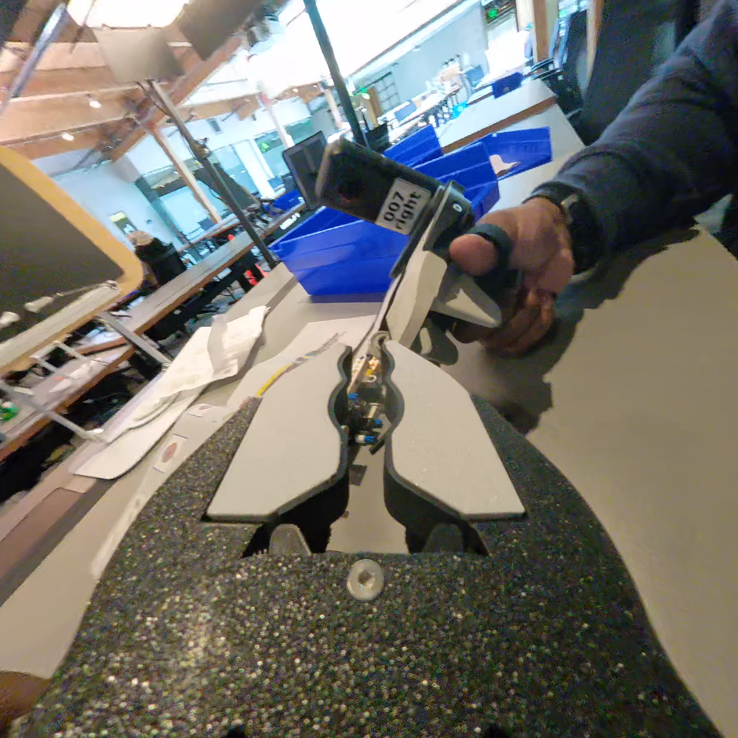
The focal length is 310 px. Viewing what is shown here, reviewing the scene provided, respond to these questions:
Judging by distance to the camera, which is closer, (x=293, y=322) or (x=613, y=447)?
(x=613, y=447)

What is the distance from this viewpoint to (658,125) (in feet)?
0.85

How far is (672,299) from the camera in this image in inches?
8.91

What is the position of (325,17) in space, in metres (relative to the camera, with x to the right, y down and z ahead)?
(-0.626, -5.051, 4.444)

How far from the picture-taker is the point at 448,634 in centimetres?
4.4

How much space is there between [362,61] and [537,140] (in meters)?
6.11

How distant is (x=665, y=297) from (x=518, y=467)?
0.837 feet

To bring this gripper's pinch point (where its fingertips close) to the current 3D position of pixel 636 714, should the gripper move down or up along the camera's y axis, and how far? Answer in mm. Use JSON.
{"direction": "down", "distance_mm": 52}

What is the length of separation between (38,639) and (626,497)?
406mm

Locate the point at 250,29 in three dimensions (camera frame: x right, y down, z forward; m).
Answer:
(-1.734, -4.966, 4.528)

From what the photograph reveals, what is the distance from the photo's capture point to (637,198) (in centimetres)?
26.2

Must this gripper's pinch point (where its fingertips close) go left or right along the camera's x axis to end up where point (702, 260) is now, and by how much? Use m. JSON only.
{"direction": "right", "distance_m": 0.261}

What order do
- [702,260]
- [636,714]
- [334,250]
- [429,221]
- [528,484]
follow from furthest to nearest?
[334,250] → [702,260] → [429,221] → [528,484] → [636,714]

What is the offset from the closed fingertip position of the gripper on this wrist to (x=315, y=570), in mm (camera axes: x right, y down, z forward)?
(-8, 43, -93)

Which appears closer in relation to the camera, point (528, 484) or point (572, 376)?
point (528, 484)

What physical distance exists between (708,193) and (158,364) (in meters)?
1.85

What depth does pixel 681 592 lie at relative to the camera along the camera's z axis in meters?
0.12

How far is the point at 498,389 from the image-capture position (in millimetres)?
231

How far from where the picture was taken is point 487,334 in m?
0.22

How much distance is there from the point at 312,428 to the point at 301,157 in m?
1.99

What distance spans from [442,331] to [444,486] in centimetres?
16.0

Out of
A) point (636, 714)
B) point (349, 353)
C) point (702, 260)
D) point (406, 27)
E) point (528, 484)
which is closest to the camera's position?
point (636, 714)

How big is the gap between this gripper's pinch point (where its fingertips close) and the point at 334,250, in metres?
0.33

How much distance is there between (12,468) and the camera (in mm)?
1188

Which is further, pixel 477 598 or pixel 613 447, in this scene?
pixel 613 447

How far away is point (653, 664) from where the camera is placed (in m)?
0.04

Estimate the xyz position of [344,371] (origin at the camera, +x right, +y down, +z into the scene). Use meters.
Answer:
(-0.009, 0.001, 0.117)
